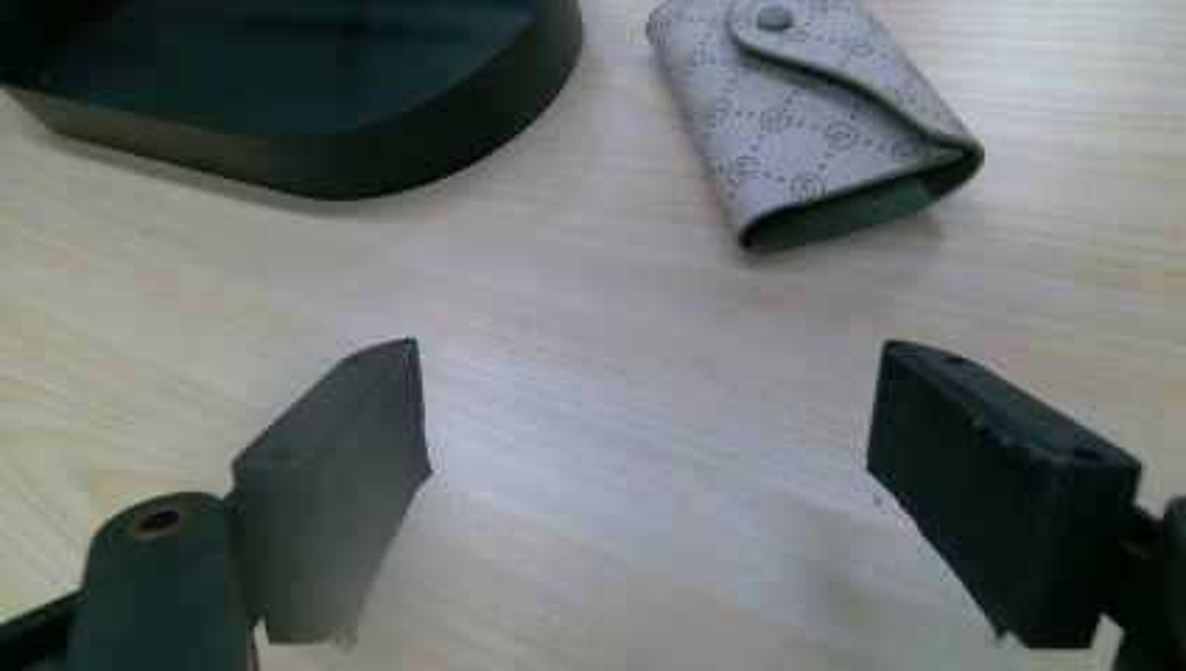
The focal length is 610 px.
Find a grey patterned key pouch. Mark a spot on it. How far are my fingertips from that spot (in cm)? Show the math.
Where the fingertips would meet: pixel (640, 370), depth ~ 11.2 cm
Grey patterned key pouch: pixel (837, 146), depth ~ 15.9 cm
Forward = object depth - fingertip depth = 15.9 - 11.2 = 4.7 cm
Right of the fingertips ~ 5.6 cm
Down from the fingertips ~ -5.6 cm
Straight-line distance = sqrt(forward**2 + right**2 + down**2) = sqrt(4.7**2 + 5.6**2 + (-5.6)**2) = 9.2 cm
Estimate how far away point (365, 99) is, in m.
0.241
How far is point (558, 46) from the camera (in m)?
0.214
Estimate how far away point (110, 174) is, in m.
0.250
